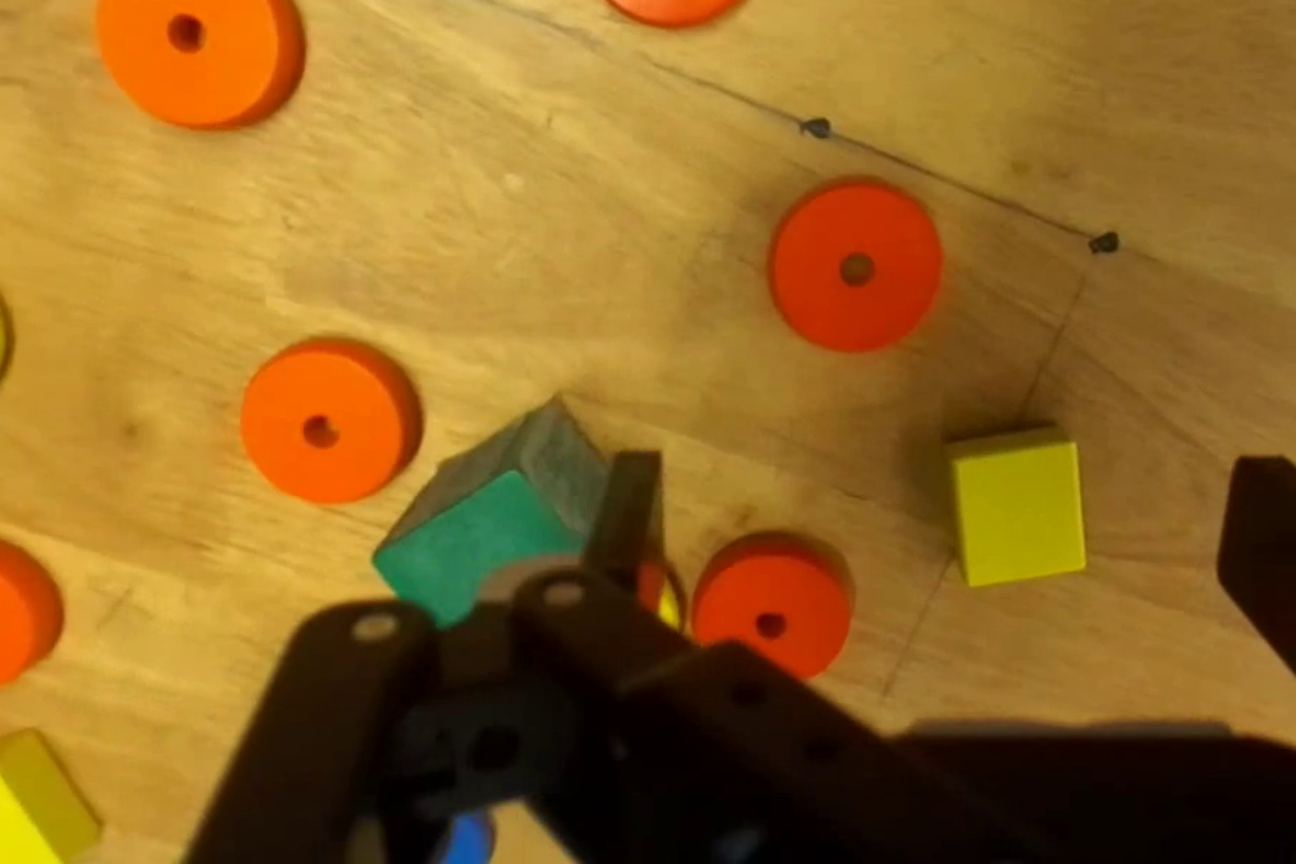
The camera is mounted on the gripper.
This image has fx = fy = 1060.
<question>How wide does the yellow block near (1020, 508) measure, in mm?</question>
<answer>It's about 28 mm across.</answer>
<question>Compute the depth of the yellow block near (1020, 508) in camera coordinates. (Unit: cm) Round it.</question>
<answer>Looks like 23 cm.</answer>
